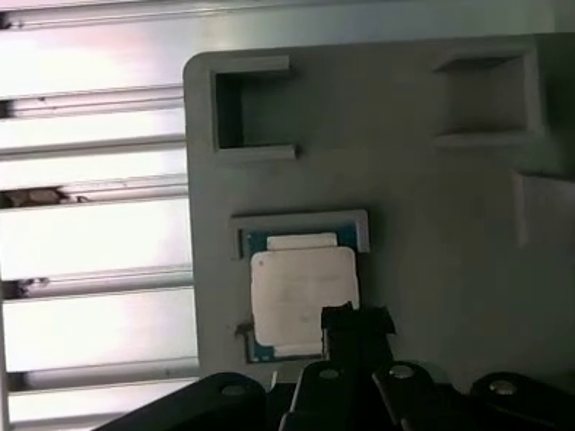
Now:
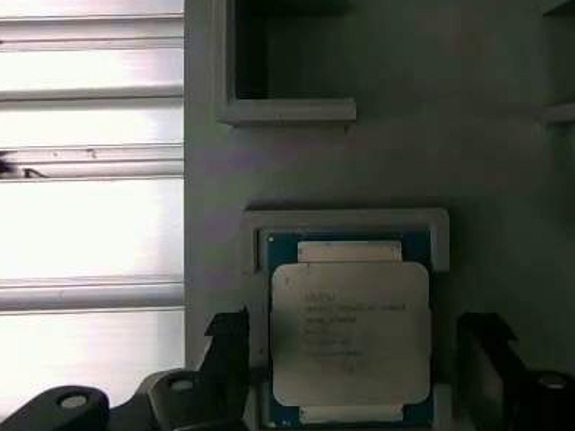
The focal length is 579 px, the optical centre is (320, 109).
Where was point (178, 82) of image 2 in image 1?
[181, 132]
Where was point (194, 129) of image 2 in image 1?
[194, 166]
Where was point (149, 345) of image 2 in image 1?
[171, 314]
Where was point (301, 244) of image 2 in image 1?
[269, 238]
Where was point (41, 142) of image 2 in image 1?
[87, 177]
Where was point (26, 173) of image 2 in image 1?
[78, 199]
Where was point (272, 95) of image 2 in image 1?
[246, 138]
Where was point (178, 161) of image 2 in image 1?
[183, 185]
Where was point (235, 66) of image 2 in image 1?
[217, 127]
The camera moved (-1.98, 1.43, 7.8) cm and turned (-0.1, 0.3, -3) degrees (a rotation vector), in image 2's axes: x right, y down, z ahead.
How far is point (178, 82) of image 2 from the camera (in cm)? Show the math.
Match in image 1: (181, 132)
Lens distortion: small
Without the rotation = (181, 132) rotated by (0.1, -0.3, 3) degrees = (177, 124)
Shift in y = 124 - 82 = 42 px
Pixels from centre = 124 - 109 = 15 px
Depth = (focal length * move down - pixels from centre * move ahead) / shift = (579 * 1.43 - 15 * 7.8) / 42 = (827.97 - 117) / 42 = 710.97 / 42 = 16.9 cm
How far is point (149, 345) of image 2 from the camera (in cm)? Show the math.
Match in image 1: (171, 314)
Lens distortion: small
Without the rotation = (171, 314) rotated by (0.1, -0.3, 3) degrees = (157, 305)
Shift in y = 305 - 345 = -40 px
Pixels from centre = 305 - 109 = 196 px
Depth = (focal length * move down - pixels from centre * move ahead) / shift = (579 * 1.43 - 196 * 7.8) / (-40) = (827.97 - 1528.8) / (-40) = -700.83 / (-40) = 17.5 cm
